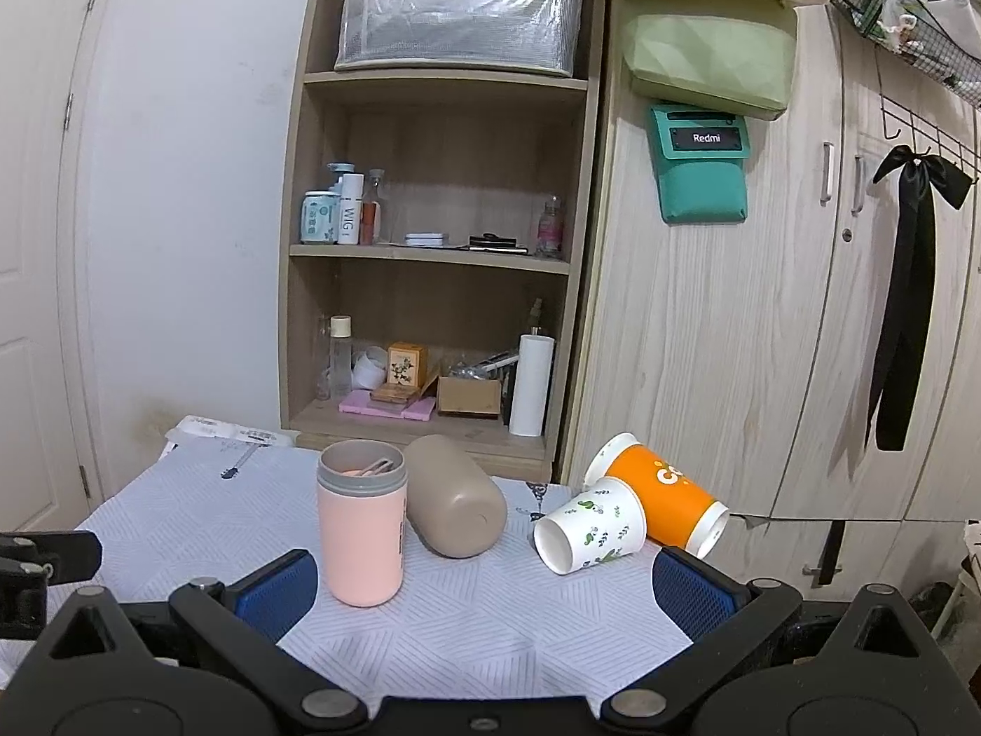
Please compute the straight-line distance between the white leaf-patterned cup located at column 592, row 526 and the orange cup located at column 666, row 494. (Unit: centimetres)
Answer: about 9.7 cm
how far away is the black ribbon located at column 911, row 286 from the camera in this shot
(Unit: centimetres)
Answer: about 55.2 cm
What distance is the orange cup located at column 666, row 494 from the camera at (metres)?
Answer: about 0.465 m
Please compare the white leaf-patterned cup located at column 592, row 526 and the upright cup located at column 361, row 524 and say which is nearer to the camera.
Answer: the upright cup
